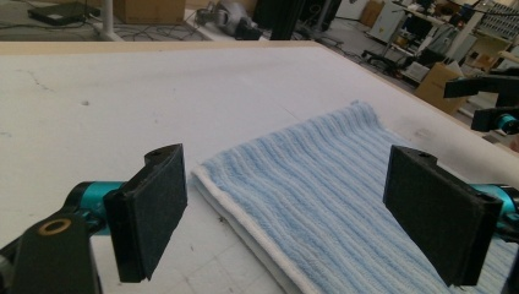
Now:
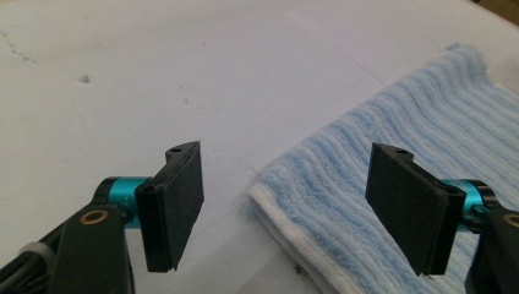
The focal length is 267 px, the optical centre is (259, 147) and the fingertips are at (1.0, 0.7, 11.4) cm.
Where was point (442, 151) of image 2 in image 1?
[335, 162]
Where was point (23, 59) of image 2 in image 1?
[43, 88]
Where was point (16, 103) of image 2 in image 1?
[36, 113]
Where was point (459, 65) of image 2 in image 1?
[356, 113]
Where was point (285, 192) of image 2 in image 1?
[216, 172]
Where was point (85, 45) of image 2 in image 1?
[87, 84]
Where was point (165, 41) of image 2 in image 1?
[146, 85]
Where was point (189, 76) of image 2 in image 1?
[160, 108]
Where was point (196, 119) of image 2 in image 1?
[162, 132]
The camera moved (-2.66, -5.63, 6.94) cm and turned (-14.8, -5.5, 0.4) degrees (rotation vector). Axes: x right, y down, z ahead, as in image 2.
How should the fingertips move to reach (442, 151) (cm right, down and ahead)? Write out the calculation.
Match in image 1: (335, 162)
Lens distortion: small
Corrected for the turn = (335, 162) rotated by (14.8, 5.5, -0.4) degrees = (365, 91)
Parallax in x = 365 - 442 = -77 px
Pixels from centre = 365 - 259 = 106 px
Depth = (focal length * move right - pixels from centre * move ahead) / parallax = (267 * (-2.66) - 106 * 6.94) / (-77) = (-710.22 - 735.64) / (-77) = -1445.86 / (-77) = 18.8 cm
Right of the camera = (x - centre x) * depth / focal length = (442 - 259) * 18.8 / 267 = 12.9 cm
Down from the camera = (y - centre y) * depth / focal length = (151 - 147) * 18.8 / 267 = 0.3 cm
Offset = (right, down, depth) - fingertips = (12.9, 0.3, 18.8) - (1.0, 0.7, 11.4) = (11.9, -0.4, 7.4) cm
Would closing now pinch that exact spot? no
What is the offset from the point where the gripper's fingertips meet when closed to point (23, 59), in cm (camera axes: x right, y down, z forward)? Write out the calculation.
Match in image 1: (43, 88)
Lens distortion: small
Corrected for the turn = (43, 88) rotated by (14.8, 5.5, -0.4) degrees = (65, 18)
Parallax in x = 65 - 23 = 42 px
Pixels from centre = 65 - 259 = -194 px
Depth = (focal length * move right - pixels from centre * move ahead) / parallax = (267 * (-2.66) - (-194) * 6.94) / 42 = (-710.22 - (-1346.36)) / 42 = 636.14 / 42 = 15.1 cm
Right of the camera: about -13.5 cm
Down from the camera: about -5.0 cm
Offset = (right, down, depth) - fingertips = (-13.5, -5.0, 15.1) - (1.0, 0.7, 11.4) = (-14.5, -5.7, 3.7) cm
Would closing now pinch that exact spot? no
